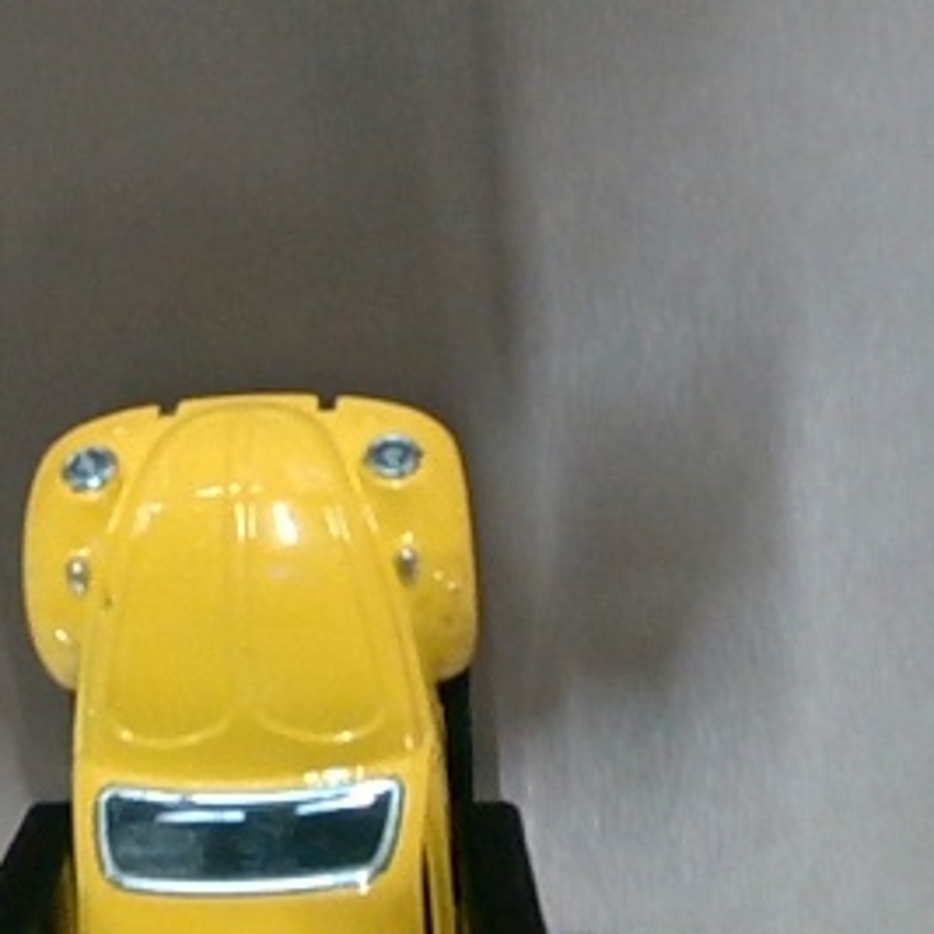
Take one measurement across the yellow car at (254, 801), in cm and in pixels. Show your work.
True size ≈ 3.5 cm
Edges: (75, 801), (449, 801)
Size in the image = 449 - 75 = 374 px
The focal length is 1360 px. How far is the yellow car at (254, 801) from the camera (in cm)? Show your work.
Depth = focal length · true size / size in the image = 1360 · 3.5 / 374 = 12.7 cm
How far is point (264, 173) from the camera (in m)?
0.14
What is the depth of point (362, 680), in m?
0.13
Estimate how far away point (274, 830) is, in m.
0.12
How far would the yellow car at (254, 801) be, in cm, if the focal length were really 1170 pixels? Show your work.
Depth = focal length · true size / size in the image = 1170 · 3.5 / 374 = 10.9 cm
